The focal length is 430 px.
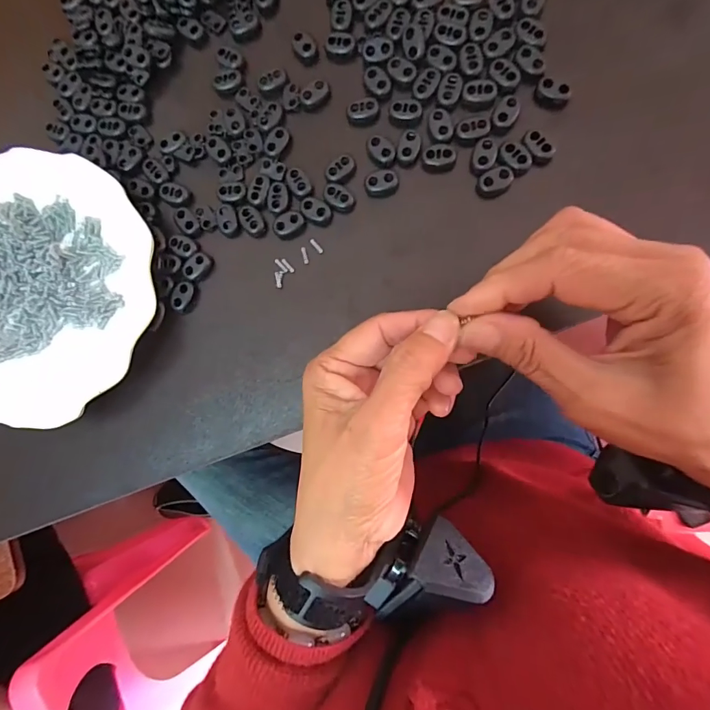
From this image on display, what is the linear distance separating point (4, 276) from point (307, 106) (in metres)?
0.243

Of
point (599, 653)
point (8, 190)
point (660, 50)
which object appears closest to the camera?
point (599, 653)

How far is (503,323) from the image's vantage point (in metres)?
0.171

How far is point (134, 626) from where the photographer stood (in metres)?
0.806

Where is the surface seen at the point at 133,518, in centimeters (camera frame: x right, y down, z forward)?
(-45.8, 33.9, 87.9)

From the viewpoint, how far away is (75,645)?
62.2 cm

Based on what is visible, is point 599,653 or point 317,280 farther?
point 317,280

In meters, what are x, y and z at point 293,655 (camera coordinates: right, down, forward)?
(-0.029, 0.141, 0.200)

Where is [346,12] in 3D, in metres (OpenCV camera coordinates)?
(-0.005, -0.228, 0.283)

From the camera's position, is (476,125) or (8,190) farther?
(8,190)

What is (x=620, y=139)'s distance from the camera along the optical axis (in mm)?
268

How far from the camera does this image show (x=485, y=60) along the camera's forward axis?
26.7cm

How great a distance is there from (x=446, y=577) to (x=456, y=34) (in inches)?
12.36

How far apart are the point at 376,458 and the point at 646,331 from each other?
0.354 ft

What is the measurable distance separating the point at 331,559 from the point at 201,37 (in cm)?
35.0

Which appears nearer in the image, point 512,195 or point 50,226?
point 512,195

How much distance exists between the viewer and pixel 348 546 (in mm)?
184

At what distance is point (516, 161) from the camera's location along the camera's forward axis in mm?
261

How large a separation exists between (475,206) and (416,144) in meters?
0.054

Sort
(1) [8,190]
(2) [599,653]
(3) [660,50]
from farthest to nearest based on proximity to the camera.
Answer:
(1) [8,190] > (3) [660,50] > (2) [599,653]

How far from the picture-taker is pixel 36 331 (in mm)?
301

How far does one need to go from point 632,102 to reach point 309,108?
205 millimetres

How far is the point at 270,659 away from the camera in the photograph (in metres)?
0.203
